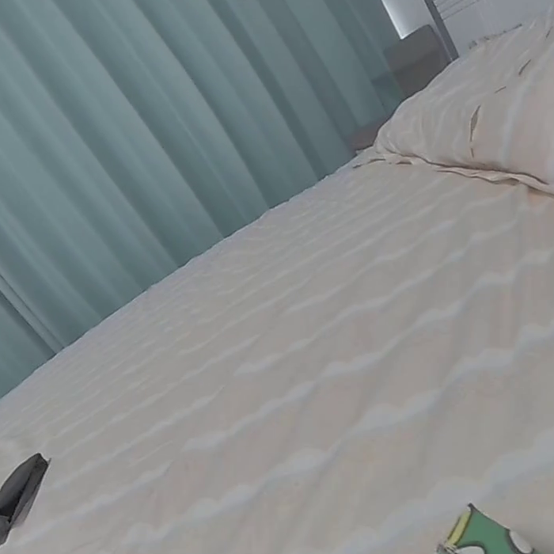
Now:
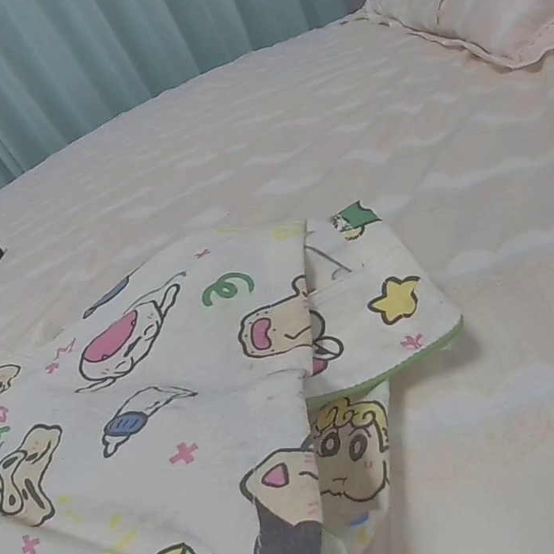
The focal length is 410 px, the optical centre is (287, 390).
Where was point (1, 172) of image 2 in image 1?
[36, 343]
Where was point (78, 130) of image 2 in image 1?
[109, 304]
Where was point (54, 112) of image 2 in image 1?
[82, 285]
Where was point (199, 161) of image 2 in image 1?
[260, 362]
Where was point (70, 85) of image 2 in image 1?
[96, 259]
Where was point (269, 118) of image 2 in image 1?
[327, 299]
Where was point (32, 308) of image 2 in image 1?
out of view
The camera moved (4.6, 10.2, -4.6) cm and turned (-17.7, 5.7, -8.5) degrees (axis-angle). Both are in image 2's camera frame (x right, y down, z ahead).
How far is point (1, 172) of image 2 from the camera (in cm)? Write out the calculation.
Match in image 1: (36, 343)
Lens distortion: too large to triangulate
Depth by eye ≈ 134.1 cm
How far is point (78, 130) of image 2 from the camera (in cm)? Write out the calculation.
Match in image 1: (109, 304)
Lens distortion: too large to triangulate
Depth by eye ≈ 128.4 cm
